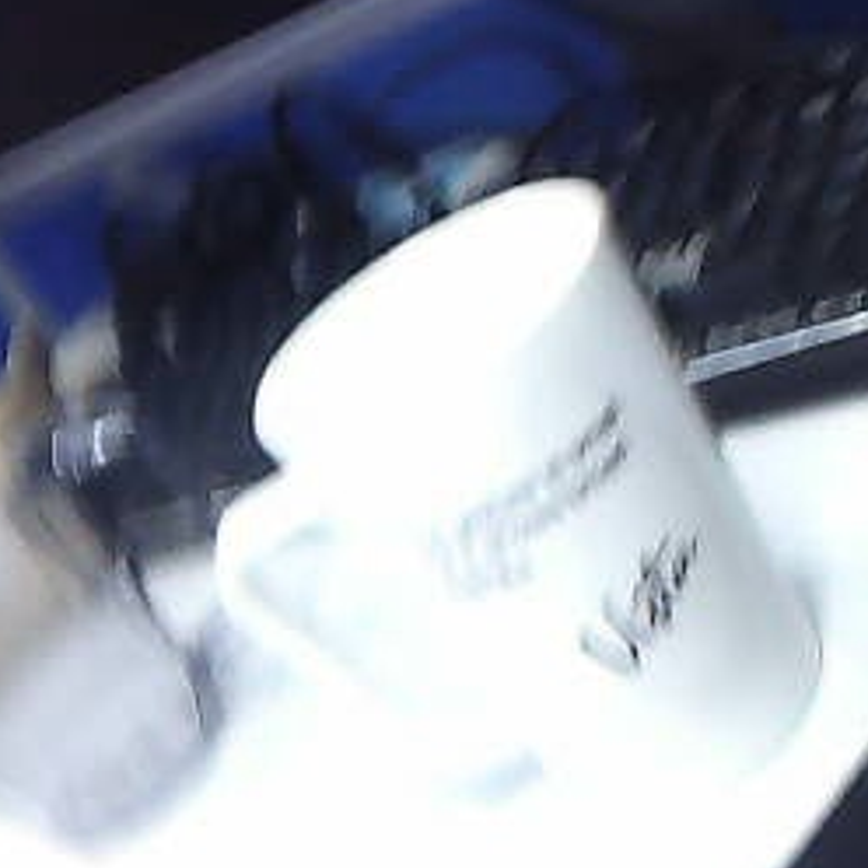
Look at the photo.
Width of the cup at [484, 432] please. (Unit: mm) My estimate is 109 mm.
